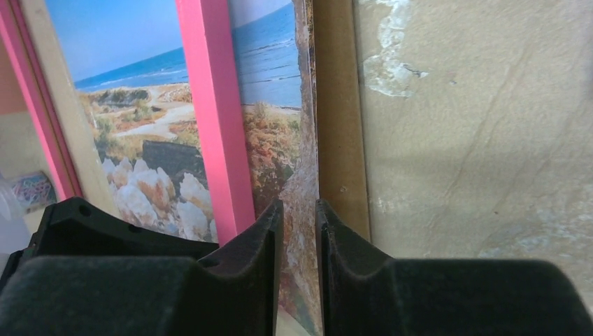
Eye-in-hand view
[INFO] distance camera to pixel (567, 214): 13 centimetres.
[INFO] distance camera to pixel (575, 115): 12 centimetres.
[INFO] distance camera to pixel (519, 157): 13 centimetres.
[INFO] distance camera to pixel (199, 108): 19 centimetres.
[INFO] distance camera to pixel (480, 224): 15 centimetres.
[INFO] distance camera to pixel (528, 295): 3 centimetres.
